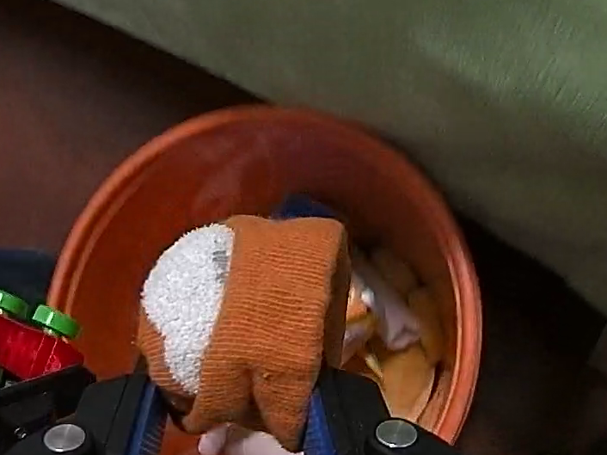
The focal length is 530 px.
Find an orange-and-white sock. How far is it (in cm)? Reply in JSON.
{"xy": [254, 327], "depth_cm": 9.6}
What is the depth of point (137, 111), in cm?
73.1
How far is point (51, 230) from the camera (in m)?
0.72
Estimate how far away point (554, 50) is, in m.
0.10
